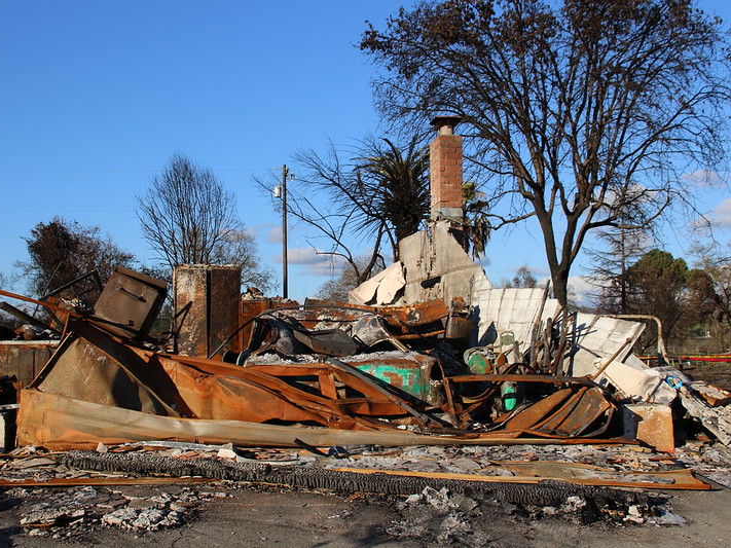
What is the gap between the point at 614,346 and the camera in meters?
8.25

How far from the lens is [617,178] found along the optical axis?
14.2 meters

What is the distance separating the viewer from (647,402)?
277 inches

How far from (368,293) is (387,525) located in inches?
328

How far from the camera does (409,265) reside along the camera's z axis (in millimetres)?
11728

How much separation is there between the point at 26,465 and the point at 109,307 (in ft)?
6.36

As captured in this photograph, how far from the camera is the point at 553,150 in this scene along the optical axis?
1448cm

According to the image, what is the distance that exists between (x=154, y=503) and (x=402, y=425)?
2.72 metres

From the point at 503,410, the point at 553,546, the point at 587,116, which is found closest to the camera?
the point at 553,546

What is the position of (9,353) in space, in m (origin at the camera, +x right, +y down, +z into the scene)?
(-4.28, 0.95, 7.84)

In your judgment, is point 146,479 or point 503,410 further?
point 503,410

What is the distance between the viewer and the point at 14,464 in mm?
5434

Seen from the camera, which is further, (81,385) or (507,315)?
(507,315)

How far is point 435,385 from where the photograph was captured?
6.77 meters

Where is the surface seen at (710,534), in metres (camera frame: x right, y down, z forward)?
(2.15, 1.62, 4.13)

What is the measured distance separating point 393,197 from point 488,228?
3120mm

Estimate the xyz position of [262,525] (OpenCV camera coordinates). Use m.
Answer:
(-0.64, 1.56, 4.06)

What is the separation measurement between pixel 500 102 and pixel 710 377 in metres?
7.39

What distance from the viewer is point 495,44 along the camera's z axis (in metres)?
14.4

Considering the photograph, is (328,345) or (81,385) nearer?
(81,385)

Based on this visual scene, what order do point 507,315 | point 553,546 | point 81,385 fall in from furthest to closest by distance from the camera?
point 507,315, point 81,385, point 553,546

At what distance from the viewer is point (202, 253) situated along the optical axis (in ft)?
78.6

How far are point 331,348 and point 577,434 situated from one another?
285cm
